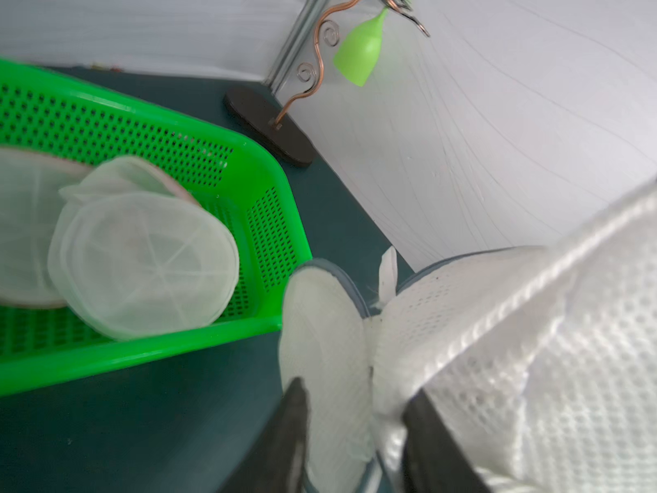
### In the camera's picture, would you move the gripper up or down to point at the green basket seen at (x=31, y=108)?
Up.

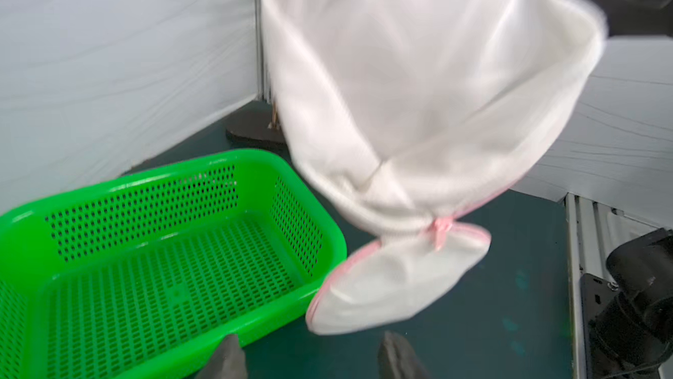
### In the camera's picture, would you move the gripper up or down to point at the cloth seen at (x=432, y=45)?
Up.

